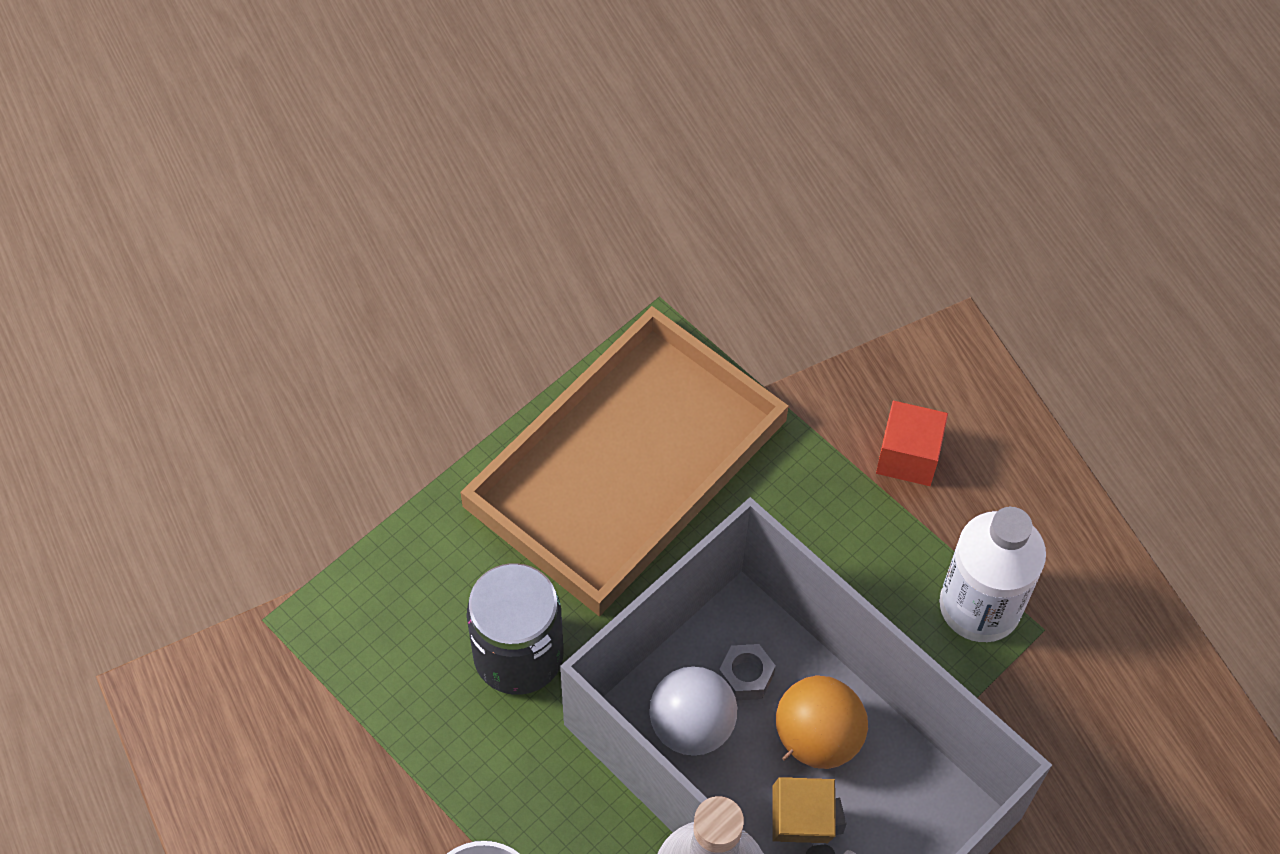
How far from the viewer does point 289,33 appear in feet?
10.08

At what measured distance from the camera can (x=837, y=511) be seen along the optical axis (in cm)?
163.4

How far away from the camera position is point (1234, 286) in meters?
2.86

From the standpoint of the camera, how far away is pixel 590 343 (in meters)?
2.80

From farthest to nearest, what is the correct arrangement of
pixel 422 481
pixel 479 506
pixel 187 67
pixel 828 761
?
1. pixel 187 67
2. pixel 422 481
3. pixel 479 506
4. pixel 828 761

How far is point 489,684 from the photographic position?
1.54 m

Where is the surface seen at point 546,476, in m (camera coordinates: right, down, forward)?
(-0.078, 0.041, 1.644)

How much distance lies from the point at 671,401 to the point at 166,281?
1.38 meters

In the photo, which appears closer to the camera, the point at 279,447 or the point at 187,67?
the point at 279,447

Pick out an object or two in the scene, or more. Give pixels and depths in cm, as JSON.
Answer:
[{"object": "tray", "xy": [624, 459], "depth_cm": 165.2}, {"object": "ball", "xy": [693, 711], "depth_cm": 145.7}]

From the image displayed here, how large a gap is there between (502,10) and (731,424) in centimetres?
160.2

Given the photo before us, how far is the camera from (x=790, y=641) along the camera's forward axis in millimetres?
1573

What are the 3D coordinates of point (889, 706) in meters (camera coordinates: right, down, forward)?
(0.197, 0.220, 1.546)

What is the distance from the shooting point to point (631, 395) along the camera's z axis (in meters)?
1.68

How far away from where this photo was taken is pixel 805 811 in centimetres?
142.9

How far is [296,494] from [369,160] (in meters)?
0.57

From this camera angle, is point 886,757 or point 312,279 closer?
point 886,757

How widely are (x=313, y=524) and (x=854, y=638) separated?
4.238 ft
